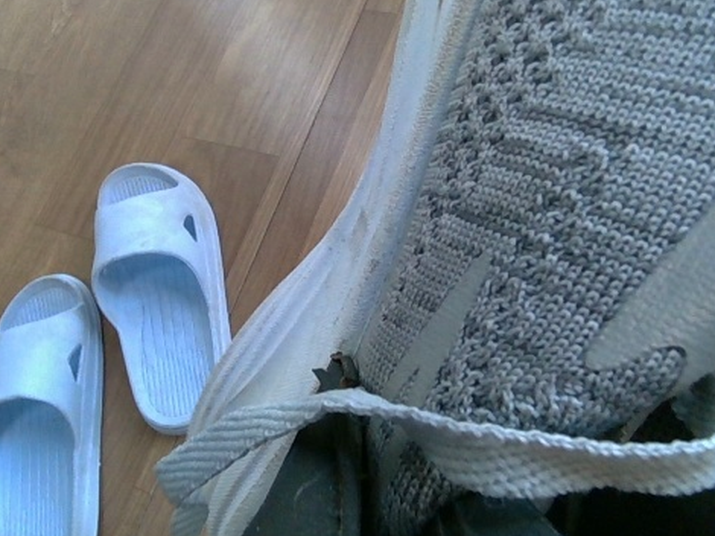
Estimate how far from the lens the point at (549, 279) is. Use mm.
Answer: The depth is 70mm.
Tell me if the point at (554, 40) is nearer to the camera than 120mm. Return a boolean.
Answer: True
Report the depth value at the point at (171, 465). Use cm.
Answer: Around 9.2cm.
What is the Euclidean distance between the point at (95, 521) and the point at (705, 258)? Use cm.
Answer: That's roughly 51.7cm.
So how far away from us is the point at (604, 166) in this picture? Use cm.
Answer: 7.0cm, roughly.
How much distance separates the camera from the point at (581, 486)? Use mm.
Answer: It's roughly 65mm from the lens.
